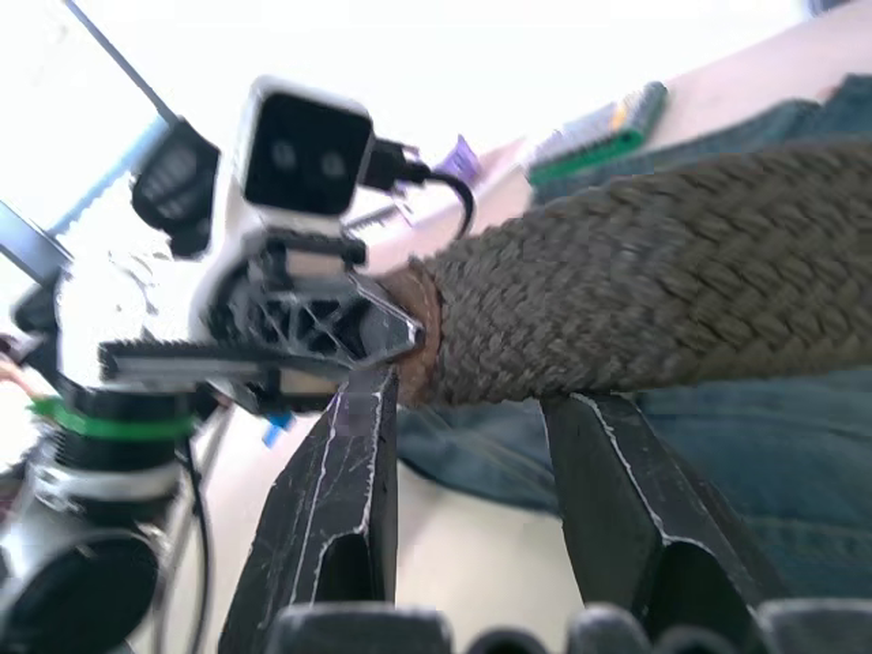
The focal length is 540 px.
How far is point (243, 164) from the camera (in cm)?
17.6
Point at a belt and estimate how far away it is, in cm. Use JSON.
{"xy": [656, 286], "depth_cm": 7.8}
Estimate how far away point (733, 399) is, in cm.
26.1
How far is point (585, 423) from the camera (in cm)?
7.9
